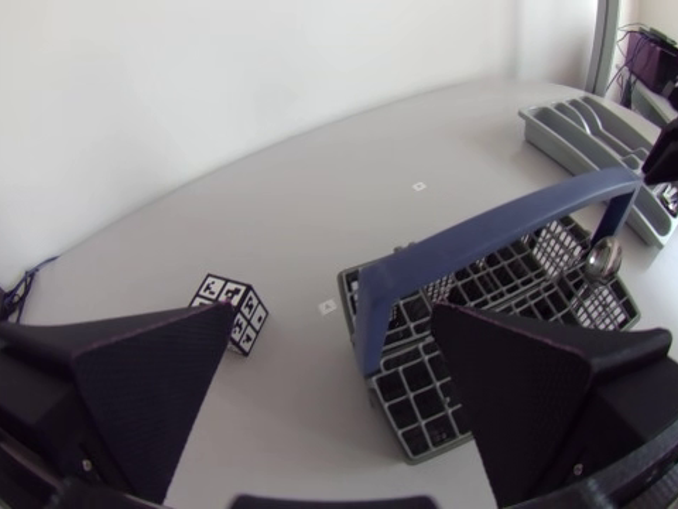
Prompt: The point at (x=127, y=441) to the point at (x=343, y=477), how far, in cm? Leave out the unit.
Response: 26.0

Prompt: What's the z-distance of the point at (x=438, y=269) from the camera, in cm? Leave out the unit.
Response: 12.9

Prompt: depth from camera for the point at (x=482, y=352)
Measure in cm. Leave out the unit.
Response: 7.1

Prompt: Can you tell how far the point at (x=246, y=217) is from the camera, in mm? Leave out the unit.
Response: 479

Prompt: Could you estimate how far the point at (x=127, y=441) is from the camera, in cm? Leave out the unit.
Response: 4.8

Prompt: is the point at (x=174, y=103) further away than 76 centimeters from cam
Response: Nope

